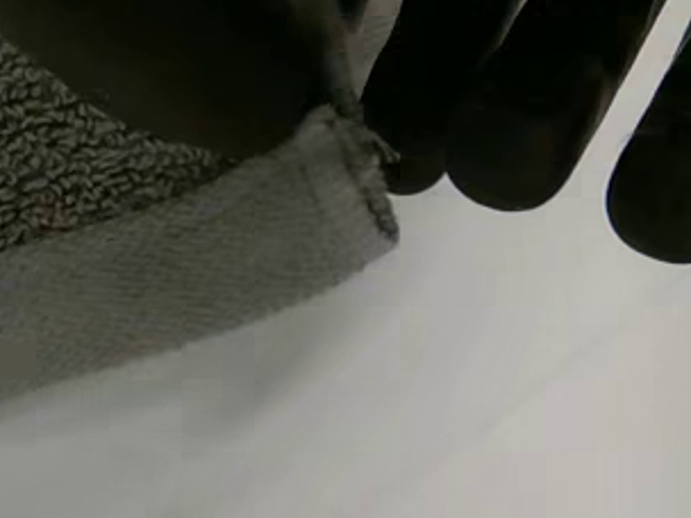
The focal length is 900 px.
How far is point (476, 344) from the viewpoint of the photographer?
28.8cm

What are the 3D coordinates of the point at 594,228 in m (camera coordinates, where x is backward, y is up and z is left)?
(-0.340, 0.012, -0.096)

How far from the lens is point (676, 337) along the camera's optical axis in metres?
0.370

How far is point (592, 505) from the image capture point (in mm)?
322

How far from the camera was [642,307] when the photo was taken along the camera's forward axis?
355 millimetres

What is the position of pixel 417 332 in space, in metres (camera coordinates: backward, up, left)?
(-0.272, -0.022, -0.022)

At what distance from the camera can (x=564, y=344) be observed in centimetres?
31.9

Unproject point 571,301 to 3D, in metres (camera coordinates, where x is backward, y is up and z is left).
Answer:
(-0.324, -0.015, -0.083)

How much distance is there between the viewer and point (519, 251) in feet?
1.009

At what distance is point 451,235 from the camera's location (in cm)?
28.8

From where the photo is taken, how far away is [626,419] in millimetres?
339

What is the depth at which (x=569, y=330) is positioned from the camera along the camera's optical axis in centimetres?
32.1
